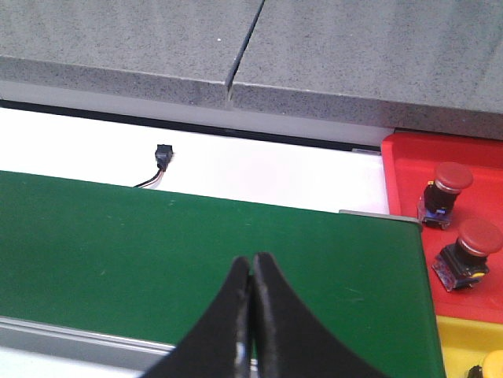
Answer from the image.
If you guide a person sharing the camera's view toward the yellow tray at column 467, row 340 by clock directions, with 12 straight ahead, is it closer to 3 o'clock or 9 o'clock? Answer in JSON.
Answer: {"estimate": "3 o'clock"}
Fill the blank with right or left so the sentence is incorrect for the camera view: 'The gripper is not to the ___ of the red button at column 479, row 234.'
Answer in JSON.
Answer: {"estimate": "left"}
